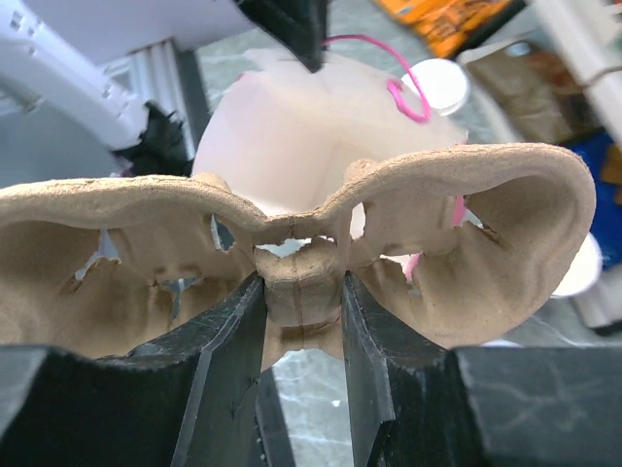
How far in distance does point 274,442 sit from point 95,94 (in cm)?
48.6

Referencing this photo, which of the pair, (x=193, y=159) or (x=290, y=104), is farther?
(x=193, y=159)

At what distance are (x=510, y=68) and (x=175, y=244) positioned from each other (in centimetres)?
59.9

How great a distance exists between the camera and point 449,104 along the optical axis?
500 millimetres

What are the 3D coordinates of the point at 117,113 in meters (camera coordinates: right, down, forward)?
(-0.247, -0.145, 0.467)

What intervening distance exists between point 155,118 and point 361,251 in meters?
0.48

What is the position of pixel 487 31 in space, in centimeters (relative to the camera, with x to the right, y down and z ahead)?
(27.3, -32.2, 61.1)

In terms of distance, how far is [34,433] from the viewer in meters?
0.03

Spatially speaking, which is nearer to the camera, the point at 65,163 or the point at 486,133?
the point at 486,133

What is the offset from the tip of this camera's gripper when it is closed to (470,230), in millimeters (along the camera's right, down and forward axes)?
(67, -19, 5)

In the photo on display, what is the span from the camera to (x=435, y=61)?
519mm

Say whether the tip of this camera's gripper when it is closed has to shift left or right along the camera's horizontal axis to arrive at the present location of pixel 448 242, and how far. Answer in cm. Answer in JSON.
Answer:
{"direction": "right", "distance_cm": 5.9}

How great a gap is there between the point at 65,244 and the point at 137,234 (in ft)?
0.08

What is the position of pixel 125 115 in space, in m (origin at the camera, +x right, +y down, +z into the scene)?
(-0.243, -0.146, 0.479)

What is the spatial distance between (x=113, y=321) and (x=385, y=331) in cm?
11.9

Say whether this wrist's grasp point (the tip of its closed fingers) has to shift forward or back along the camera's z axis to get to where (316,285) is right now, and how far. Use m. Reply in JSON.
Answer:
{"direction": "back", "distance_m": 0.023}

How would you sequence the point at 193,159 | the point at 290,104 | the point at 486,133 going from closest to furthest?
1. the point at 290,104
2. the point at 486,133
3. the point at 193,159

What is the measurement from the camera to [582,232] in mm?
129

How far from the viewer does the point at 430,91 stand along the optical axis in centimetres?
51.0

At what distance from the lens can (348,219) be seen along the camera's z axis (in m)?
0.13

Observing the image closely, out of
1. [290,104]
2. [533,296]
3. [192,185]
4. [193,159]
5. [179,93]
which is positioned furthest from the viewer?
[179,93]

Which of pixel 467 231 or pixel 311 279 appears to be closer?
pixel 311 279

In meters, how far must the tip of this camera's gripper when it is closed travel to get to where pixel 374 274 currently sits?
0.03

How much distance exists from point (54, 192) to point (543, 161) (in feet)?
0.46

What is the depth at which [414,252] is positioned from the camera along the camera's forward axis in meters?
0.16

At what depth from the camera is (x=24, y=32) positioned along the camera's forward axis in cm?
36.2

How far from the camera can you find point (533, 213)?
13.3 cm
